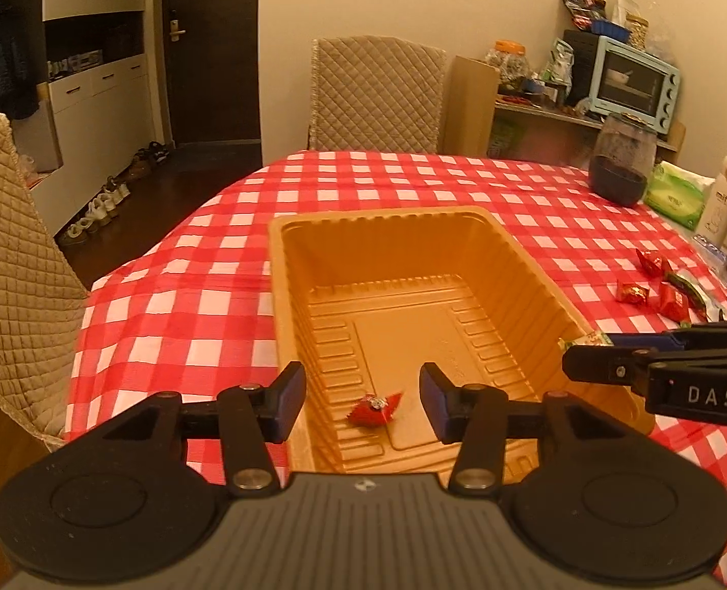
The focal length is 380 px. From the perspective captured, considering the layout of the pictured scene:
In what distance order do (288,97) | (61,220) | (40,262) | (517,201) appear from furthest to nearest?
(61,220), (288,97), (40,262), (517,201)

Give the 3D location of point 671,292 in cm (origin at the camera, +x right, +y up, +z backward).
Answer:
(36.3, -0.2, -33.9)

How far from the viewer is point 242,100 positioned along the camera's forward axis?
2606 millimetres

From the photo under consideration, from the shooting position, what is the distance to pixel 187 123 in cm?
270.0

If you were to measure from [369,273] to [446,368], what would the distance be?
0.12 meters

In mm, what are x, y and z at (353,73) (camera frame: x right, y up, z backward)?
(-31, 684, -1034)

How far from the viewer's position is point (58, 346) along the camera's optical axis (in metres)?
0.63

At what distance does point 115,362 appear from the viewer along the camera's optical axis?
27.0 cm

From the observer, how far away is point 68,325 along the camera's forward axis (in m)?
0.68

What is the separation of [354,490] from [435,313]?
286 millimetres

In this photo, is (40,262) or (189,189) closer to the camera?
(40,262)

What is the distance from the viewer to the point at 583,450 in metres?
0.06

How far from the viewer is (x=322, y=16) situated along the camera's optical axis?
107.8cm

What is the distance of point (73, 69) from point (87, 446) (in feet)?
8.72

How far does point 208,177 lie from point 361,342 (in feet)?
7.94

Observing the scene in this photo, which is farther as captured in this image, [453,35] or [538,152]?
[538,152]

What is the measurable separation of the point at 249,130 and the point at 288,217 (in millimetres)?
2881

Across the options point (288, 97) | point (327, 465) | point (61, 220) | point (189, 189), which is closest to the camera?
point (327, 465)

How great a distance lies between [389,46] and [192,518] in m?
1.25

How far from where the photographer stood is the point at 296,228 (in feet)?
1.05

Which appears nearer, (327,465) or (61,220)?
(327,465)

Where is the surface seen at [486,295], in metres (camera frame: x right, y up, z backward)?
(0.114, -0.001, -0.341)

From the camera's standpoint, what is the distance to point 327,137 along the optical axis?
1.15 meters
